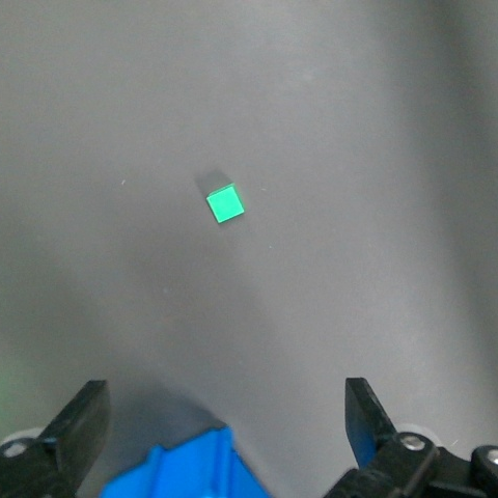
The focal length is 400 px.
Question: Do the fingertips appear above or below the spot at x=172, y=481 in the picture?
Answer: above

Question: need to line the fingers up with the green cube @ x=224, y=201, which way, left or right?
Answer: left

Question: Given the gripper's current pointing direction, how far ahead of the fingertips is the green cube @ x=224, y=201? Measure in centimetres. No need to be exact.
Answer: 35 centimetres

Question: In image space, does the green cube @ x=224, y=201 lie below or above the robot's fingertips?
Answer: above

